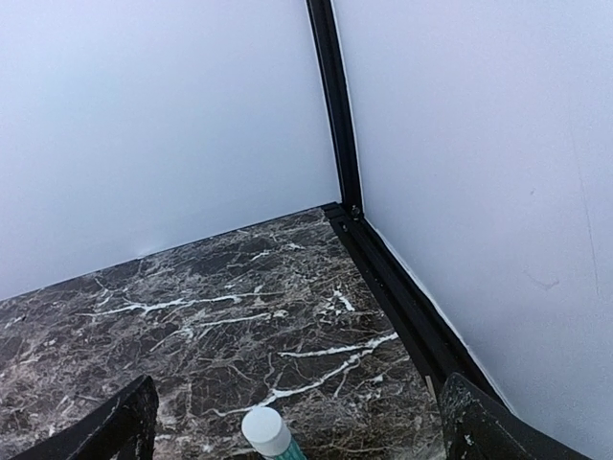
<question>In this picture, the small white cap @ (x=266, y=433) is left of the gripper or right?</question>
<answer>left</answer>
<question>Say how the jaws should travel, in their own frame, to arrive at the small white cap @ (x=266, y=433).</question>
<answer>1.7 centimeters left, 8.0 centimeters down, 3.1 centimeters forward.</answer>
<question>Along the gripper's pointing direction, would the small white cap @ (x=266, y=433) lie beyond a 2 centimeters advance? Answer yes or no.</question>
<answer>Yes.</answer>
